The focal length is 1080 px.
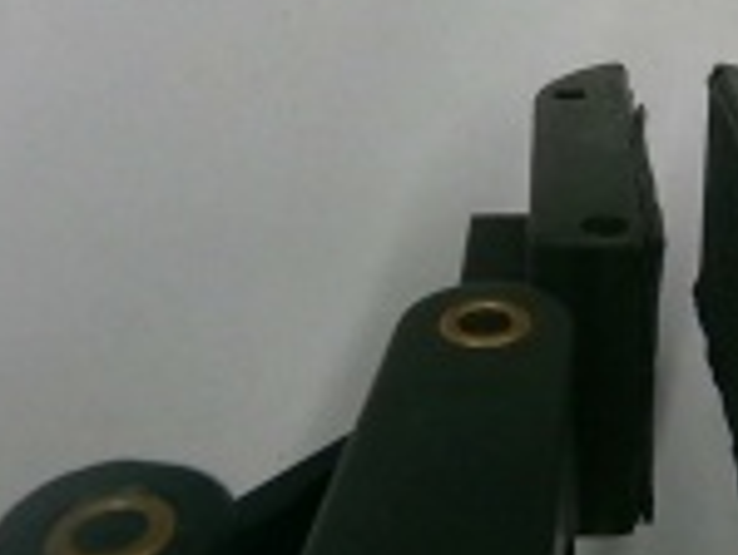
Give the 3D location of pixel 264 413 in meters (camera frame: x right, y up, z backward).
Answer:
(-0.010, -0.014, -0.119)

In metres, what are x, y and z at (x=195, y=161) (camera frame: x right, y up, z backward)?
(-0.019, 0.014, -0.129)

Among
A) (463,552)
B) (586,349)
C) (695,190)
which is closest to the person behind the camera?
(463,552)

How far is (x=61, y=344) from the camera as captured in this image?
0.405 ft

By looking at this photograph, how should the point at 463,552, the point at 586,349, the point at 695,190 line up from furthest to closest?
the point at 695,190, the point at 586,349, the point at 463,552

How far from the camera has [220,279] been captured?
0.12 m

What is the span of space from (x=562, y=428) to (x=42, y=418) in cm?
7.2

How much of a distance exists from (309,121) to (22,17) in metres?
0.04

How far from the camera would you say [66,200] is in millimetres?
129

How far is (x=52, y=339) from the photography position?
12.4 cm

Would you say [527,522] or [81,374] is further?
[81,374]

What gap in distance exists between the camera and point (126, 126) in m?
0.13

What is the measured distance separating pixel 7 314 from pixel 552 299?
0.224 ft

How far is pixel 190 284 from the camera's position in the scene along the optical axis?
0.408 feet

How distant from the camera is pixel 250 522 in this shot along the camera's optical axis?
0.225 ft

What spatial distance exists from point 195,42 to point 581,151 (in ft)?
0.20

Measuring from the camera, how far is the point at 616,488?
0.08 meters

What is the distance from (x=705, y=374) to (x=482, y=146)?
3.8 cm

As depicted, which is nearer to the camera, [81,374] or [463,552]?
[463,552]

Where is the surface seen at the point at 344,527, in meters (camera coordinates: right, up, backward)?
(-0.001, -0.013, -0.059)

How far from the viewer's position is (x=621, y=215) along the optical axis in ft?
0.26

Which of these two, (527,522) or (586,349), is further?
(586,349)

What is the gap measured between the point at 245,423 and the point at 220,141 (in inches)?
1.31
